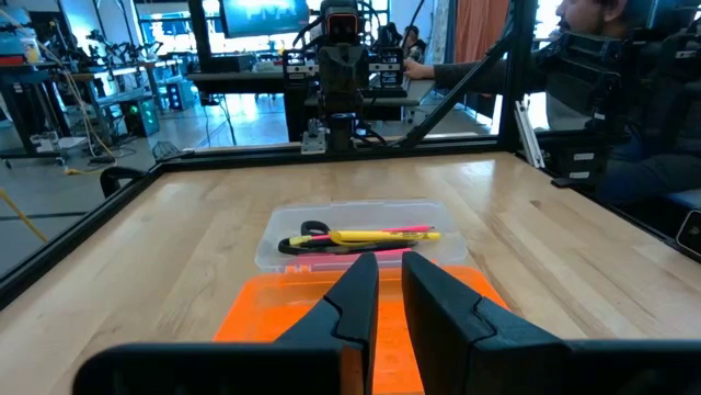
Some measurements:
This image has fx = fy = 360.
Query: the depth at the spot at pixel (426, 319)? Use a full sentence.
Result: The range from the camera to the spot at pixel (426, 319) is 79mm.
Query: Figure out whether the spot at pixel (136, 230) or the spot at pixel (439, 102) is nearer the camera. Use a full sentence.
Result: Depth-wise, of the spot at pixel (439, 102) and the spot at pixel (136, 230), the nearer is the spot at pixel (136, 230).
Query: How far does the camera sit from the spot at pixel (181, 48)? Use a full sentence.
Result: The distance between the lens and the spot at pixel (181, 48) is 4339mm.
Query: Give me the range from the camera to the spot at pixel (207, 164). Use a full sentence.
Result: Judging by eye, the spot at pixel (207, 164) is 720mm from the camera.
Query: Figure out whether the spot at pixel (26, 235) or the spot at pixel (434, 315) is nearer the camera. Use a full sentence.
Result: In the depth comparison of the spot at pixel (434, 315) and the spot at pixel (26, 235), the closer one is the spot at pixel (434, 315).
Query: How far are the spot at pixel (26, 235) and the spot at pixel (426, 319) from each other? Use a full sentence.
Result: The distance from the spot at pixel (26, 235) to the spot at pixel (426, 319) is 2898mm.
